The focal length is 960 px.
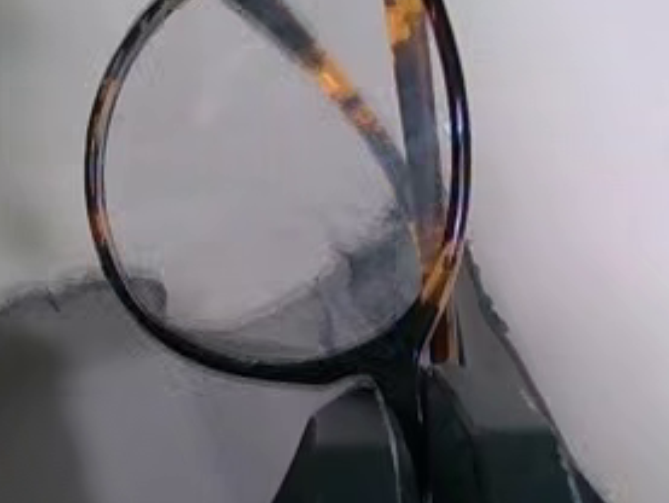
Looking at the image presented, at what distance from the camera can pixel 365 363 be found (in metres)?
0.100

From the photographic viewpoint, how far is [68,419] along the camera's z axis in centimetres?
17.7

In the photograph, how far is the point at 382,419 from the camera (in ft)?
0.273

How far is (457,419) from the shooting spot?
7.9 cm

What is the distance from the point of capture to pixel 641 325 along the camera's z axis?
0.248 metres

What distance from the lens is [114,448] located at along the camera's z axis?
0.577 feet
